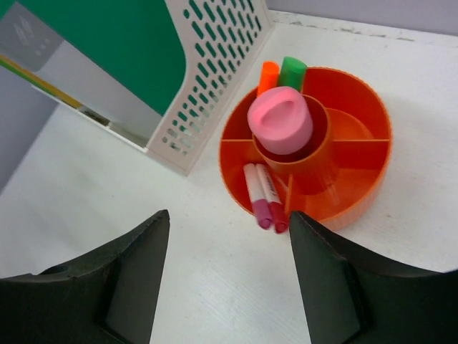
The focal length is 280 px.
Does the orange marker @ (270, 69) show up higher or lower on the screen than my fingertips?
higher

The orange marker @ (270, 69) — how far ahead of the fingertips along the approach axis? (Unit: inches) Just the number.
6.2

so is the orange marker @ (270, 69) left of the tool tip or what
nope

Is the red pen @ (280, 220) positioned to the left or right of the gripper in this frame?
right

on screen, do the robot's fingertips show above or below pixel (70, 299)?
above

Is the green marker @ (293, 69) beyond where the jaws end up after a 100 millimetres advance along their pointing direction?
yep

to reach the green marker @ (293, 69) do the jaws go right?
yep

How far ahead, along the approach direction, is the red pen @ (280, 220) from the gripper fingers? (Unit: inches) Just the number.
1.4

